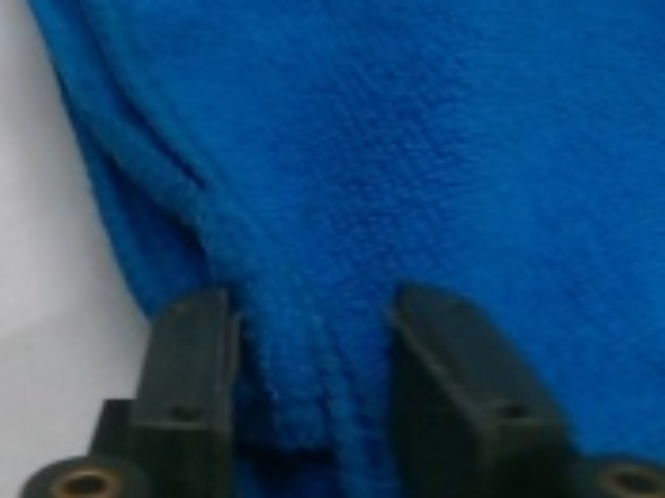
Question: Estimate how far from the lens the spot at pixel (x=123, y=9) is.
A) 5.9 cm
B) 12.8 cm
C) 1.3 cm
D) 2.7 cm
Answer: B

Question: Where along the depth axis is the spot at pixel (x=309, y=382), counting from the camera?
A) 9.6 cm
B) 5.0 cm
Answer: A

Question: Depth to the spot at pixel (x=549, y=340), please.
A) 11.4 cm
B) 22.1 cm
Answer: A

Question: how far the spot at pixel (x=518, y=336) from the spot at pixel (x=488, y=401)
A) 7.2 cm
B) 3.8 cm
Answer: B

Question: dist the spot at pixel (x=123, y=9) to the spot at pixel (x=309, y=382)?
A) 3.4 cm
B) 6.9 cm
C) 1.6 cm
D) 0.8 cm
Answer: B

